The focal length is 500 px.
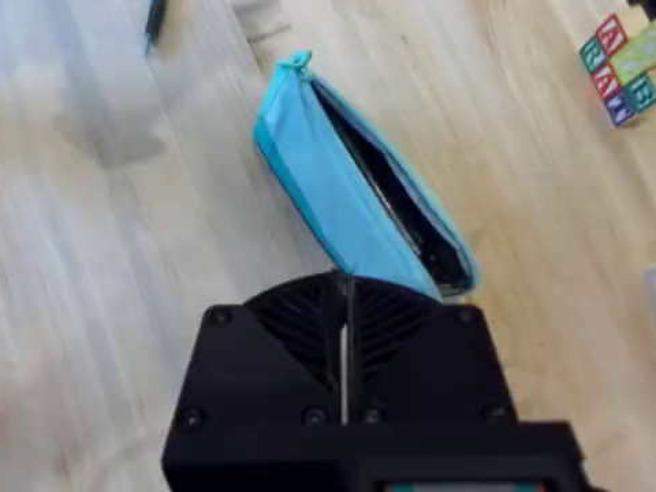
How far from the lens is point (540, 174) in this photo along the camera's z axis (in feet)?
1.55

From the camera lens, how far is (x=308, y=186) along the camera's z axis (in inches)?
15.62

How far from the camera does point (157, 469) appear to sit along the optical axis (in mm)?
375

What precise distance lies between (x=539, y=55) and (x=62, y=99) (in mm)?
453

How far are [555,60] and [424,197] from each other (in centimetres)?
26.8

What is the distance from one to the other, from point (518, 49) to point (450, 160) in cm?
14.8

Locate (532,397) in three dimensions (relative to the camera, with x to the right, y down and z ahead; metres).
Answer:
(0.175, 0.130, 0.427)

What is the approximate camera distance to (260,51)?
464mm

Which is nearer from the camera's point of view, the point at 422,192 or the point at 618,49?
the point at 422,192

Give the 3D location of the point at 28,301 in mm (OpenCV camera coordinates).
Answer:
(-231, 43, 391)

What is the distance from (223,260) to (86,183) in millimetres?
129

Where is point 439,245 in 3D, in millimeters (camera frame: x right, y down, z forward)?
(84, -1, 376)

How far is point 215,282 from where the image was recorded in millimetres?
412

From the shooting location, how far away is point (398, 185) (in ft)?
1.19

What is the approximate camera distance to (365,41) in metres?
0.48

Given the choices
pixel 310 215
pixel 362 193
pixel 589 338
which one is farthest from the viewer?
pixel 589 338

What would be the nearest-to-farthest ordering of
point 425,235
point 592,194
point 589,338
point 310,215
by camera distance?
point 425,235 < point 310,215 < point 589,338 < point 592,194

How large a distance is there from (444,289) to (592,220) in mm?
182

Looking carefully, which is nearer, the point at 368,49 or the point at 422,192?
the point at 422,192

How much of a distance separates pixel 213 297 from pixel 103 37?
25.5 centimetres

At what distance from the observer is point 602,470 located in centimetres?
42.1

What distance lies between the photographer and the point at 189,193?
0.43 m

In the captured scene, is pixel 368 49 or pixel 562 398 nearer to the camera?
pixel 562 398
